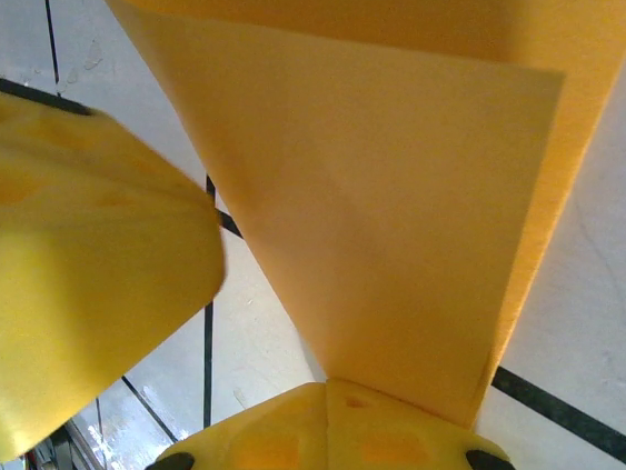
Input: I need to know which is nearer the camera, pixel (92, 51) or pixel (397, 192). Answer in JSON.
Output: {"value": "pixel (397, 192)"}
Input: Next: pixel (555, 277) or pixel (386, 389), which is closer to the camera? Answer in JSON.
Output: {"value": "pixel (555, 277)"}
Input: distance the folded paper at (384, 196) and pixel (411, 310)
Answer in mm. Answer in JSON.
Output: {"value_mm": 19}
Input: Pixel (411, 310) is how far from the camera (mm)? Answer in JSON.
Output: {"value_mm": 70}
Input: For this image, determine the depth of the folded paper at (384, 196). Answer in mm. Answer in JSON.
Output: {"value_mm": 66}
Input: What's the range from the camera to pixel (278, 48) (mm)? Answer in JSON.
Output: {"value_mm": 71}
Input: Please determine how far apart pixel (271, 235) and pixel (555, 277) are. Answer in mm. Answer in JSON.
Output: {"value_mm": 52}
Input: How far is pixel (386, 389) to pixel (278, 48) (mm)? Answer in JSON.
Output: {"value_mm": 62}
